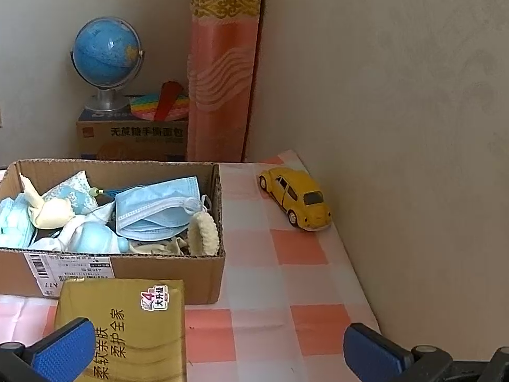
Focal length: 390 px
* **the yellow toy car - width:** 5.0 centimetres
* **the yellow toy car at (293, 188) to the box at (10, 271) straight line:** 31.5 centimetres
